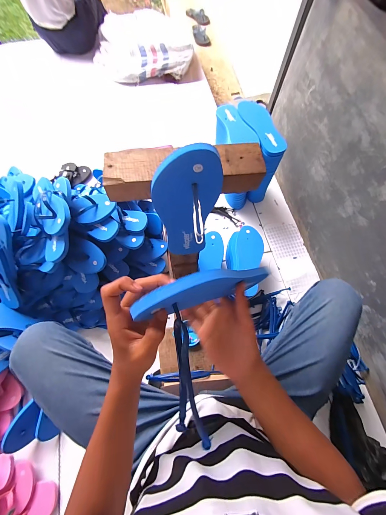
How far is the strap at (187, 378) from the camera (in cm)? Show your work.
Edge pixels: (175, 304), (205, 450)
Real size ≈ 18.5 cm
Size in the image = sqrt((205 - 175)^2 + (450 - 304)^2) = 149 px
Focal length ≈ 230 px
Distance from the camera = focal length * real size / size in the image = 230 * 18.5 / 149 = 28.6 cm
